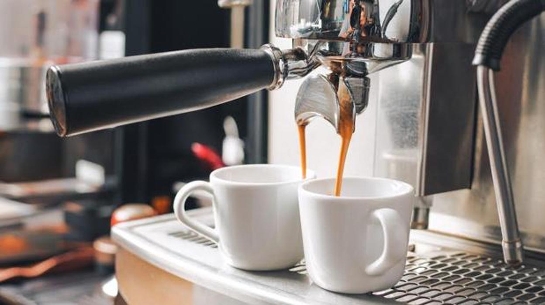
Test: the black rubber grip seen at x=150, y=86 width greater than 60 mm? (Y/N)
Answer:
N
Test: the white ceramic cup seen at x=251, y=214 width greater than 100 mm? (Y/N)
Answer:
N
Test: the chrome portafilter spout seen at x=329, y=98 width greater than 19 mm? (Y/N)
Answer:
Y
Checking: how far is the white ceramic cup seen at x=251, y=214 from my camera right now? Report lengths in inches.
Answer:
about 25.7 in
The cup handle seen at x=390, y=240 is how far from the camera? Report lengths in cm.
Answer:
about 60.5 cm
